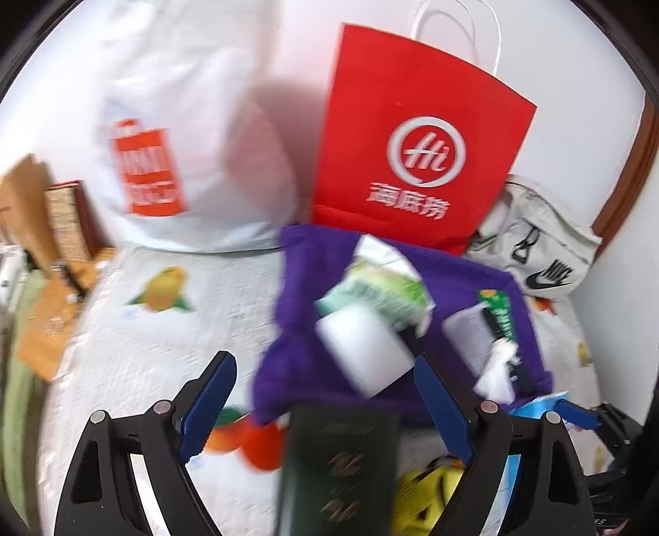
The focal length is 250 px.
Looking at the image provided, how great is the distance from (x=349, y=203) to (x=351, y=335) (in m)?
0.166

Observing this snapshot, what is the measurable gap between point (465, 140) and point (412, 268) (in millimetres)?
174

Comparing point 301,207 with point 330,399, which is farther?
point 301,207

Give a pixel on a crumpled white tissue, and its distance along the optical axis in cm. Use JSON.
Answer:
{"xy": [496, 369], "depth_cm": 23.2}

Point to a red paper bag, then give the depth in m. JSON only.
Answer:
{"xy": [416, 157], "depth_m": 0.231}

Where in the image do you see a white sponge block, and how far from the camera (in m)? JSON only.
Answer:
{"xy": [364, 349], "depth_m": 0.202}

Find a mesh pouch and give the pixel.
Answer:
[465, 336]

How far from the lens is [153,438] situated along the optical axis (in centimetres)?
5.1

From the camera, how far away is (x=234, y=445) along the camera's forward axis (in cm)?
17.3

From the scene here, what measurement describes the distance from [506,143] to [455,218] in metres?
0.122

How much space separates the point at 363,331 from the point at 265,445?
0.130 metres

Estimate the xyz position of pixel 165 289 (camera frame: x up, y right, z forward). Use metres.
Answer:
(-0.004, -0.183, 0.248)

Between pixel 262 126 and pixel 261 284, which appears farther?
pixel 261 284

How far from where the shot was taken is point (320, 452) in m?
0.134

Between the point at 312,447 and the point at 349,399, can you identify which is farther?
the point at 349,399

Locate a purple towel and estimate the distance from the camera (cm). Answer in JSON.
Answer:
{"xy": [296, 363], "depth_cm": 19.6}

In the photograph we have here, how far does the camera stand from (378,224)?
0.308 m

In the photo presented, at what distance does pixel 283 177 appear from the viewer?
0.263 meters

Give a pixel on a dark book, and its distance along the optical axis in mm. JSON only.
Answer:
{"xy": [342, 466], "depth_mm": 129}

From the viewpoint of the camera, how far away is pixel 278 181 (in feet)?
0.836

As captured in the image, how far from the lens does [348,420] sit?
14.9 cm

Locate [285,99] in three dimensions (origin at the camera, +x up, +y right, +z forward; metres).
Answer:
(0.258, -0.056, 0.278)

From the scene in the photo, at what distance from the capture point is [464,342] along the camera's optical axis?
0.876 feet
